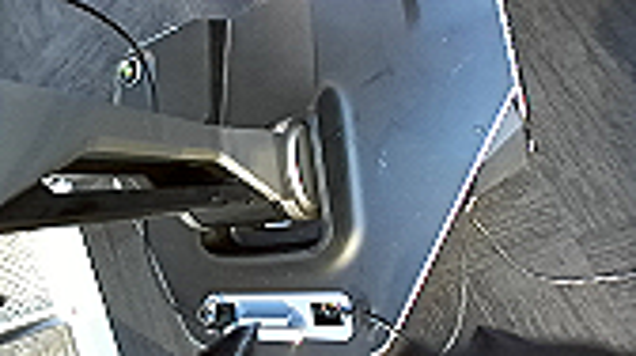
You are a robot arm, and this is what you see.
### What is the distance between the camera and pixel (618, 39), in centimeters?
58.8 cm.

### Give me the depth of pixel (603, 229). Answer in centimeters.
59.4 cm.

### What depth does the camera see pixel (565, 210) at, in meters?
0.610 m.

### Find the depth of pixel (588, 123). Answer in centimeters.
59.9 cm.

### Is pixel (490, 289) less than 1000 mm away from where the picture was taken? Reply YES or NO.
YES.

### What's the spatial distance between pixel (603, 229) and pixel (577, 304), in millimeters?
147 mm.

